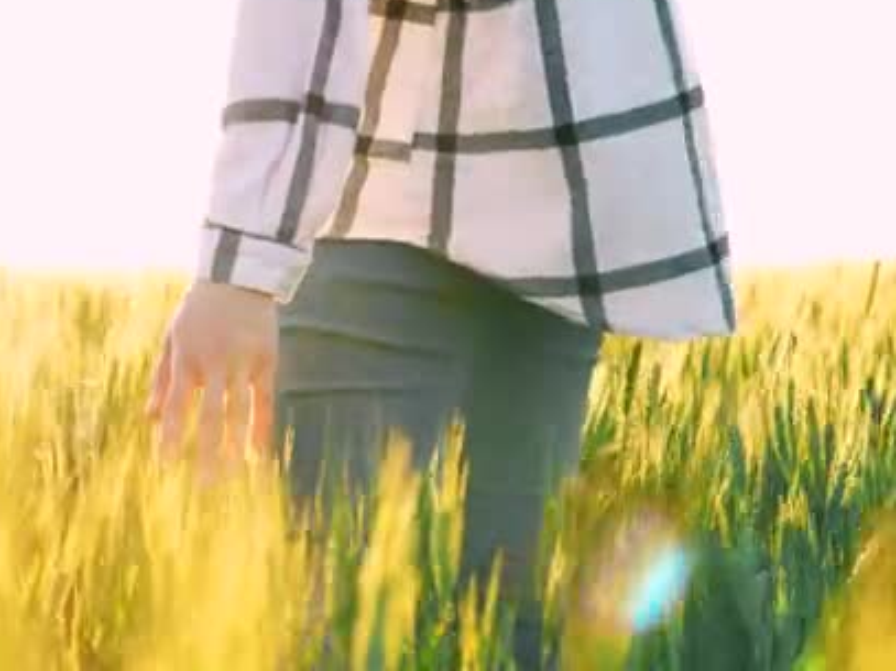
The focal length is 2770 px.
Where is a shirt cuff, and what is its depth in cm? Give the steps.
Position in the image: (252, 262)
Edges: (199, 247), (302, 276)
Span in the image = √((302 − 199)² + (276 − 247)²) = 107 px
Real span ≈ 9.5 cm
Distance from the camera = focal length × real span ÷ span in the image = 2770 × 9.5 ÷ 107 = 245.9 cm
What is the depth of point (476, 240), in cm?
268.0
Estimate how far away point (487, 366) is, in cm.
283.8
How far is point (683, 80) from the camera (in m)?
2.81
